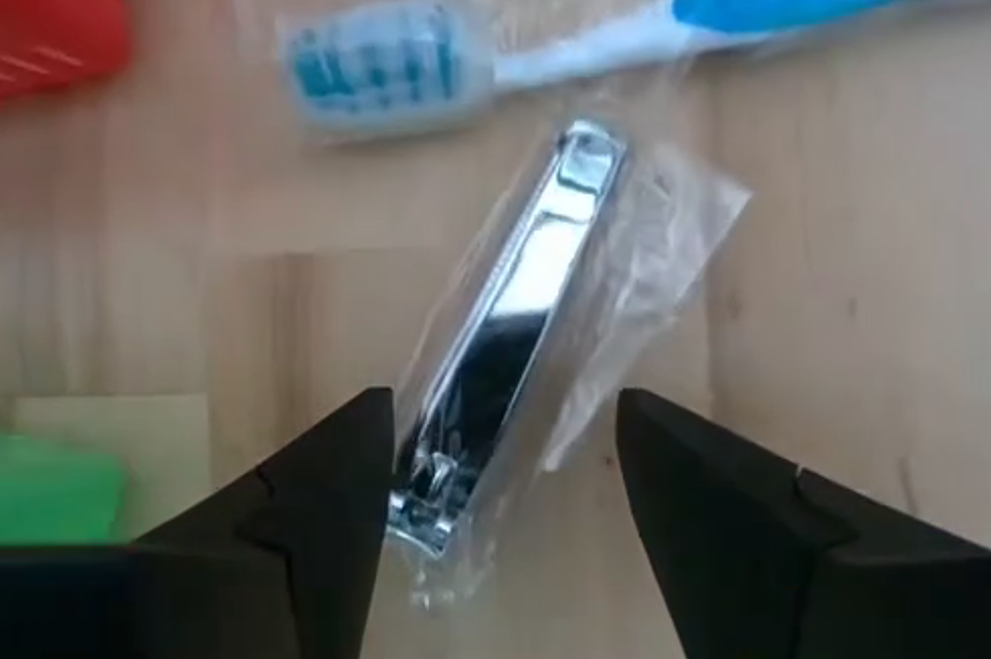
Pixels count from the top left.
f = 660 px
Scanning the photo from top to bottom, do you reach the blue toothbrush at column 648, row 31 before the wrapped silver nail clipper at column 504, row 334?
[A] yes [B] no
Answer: A
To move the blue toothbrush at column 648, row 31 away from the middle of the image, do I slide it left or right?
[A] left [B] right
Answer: B
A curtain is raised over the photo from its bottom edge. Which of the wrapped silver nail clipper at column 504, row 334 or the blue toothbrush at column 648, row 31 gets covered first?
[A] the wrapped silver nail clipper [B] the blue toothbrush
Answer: A
